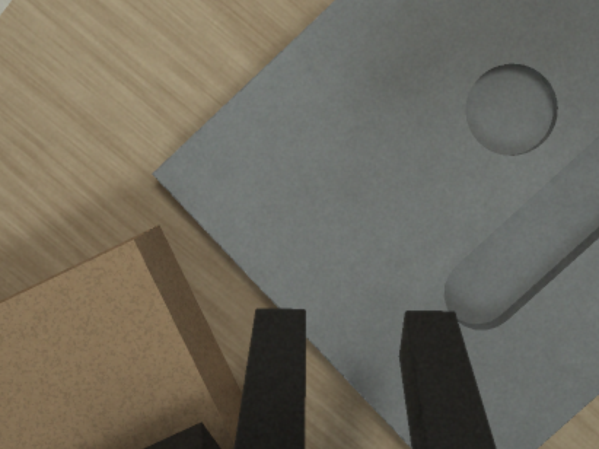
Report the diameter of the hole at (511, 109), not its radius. 1.0 inches.
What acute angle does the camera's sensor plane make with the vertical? 82 deg.
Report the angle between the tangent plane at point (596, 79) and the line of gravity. 90 deg.
